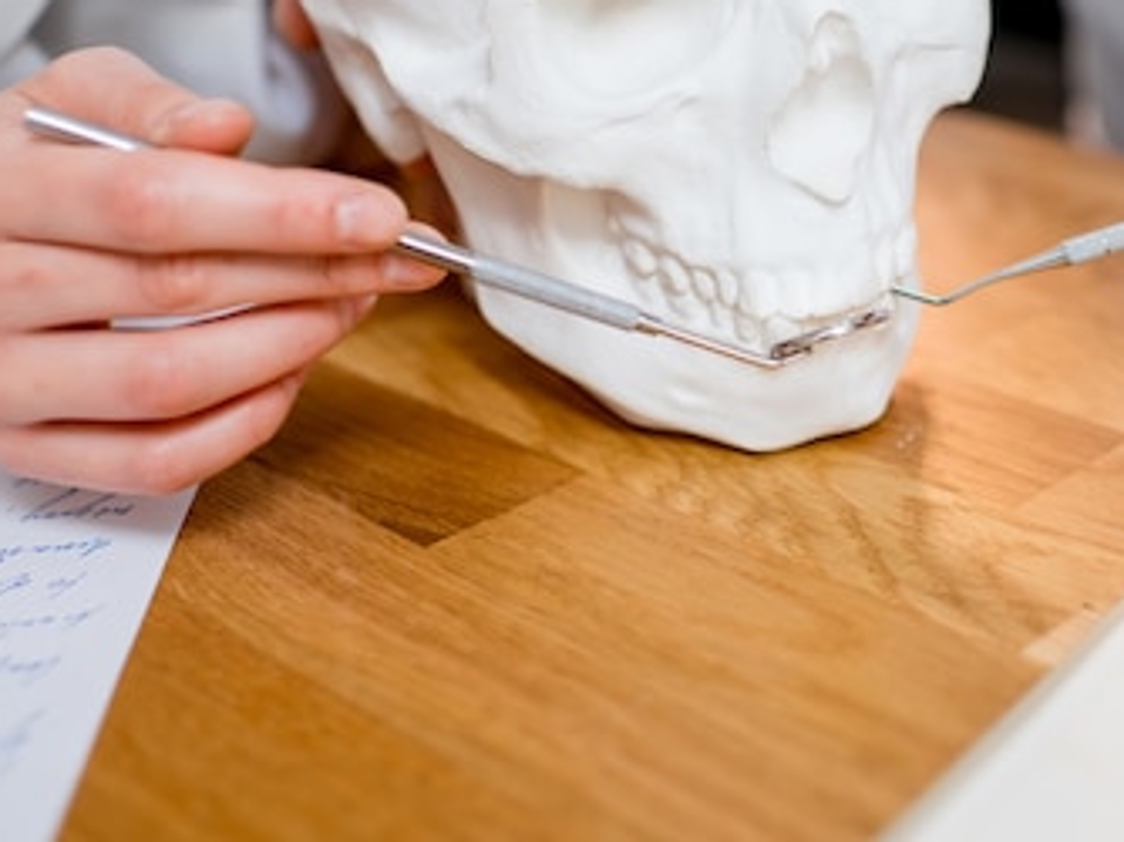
[INFO] object length the metal dental probe at [526, 277] (centimeters): 17.0
